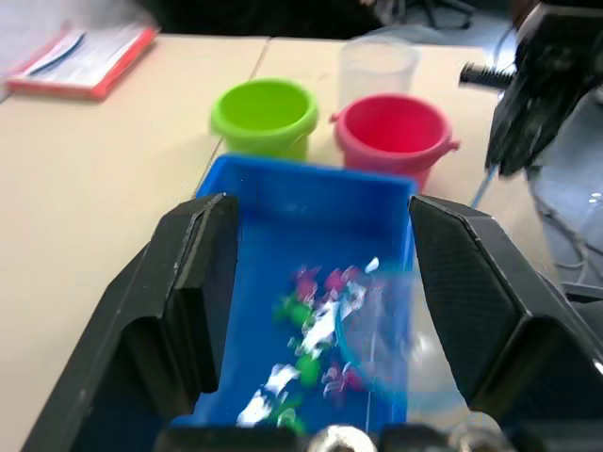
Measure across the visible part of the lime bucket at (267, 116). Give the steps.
Real size ≈ 11.2 cm
Edge pixels: (212, 110), (316, 123)
Size in the image = √((316 − 212)² + (123 − 110)²) = 105 px
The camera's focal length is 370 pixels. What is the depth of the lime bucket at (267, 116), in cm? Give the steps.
Depth = focal length × real size ÷ size in the image = 370 × 11.2 ÷ 105 = 39.5 cm
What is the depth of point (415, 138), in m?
0.407
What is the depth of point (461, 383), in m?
0.073
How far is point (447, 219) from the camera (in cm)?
7.7
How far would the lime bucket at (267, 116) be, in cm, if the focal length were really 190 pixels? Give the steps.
Depth = focal length × real size ÷ size in the image = 190 × 11.2 ÷ 105 = 20.3 cm
